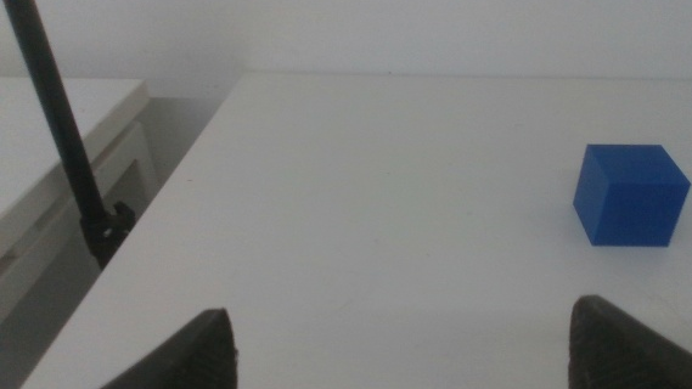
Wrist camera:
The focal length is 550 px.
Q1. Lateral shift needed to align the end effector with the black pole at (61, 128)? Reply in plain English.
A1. The off-center distance of the black pole at (61, 128) from the gripper centerline is 24.8 cm to the left.

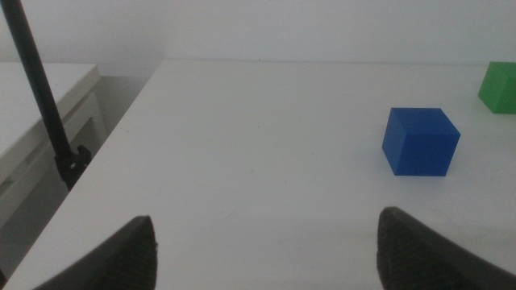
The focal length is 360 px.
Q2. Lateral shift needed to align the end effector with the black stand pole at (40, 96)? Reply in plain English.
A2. The off-center distance of the black stand pole at (40, 96) from the gripper centerline is 24.9 cm to the left.

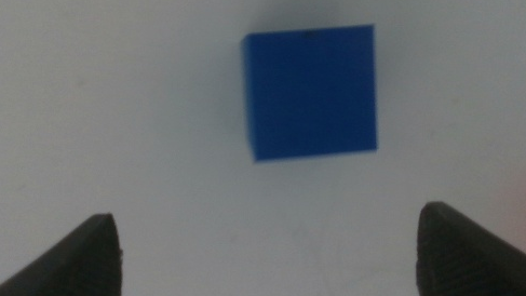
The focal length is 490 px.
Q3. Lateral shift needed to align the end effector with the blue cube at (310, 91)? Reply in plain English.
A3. The off-center distance of the blue cube at (310, 91) from the gripper centerline is 1.6 cm to the right.

